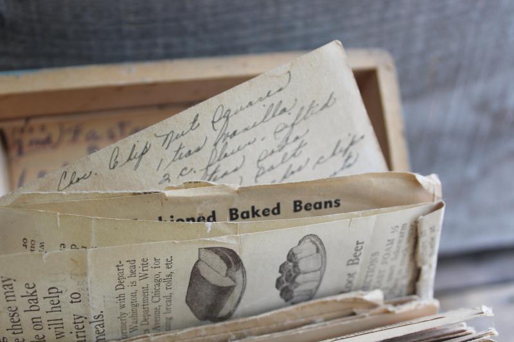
depth reading for the yellowed paper at (256, 201): 19.2 cm
true length of the yellowed paper at (256, 201): 11.5 cm
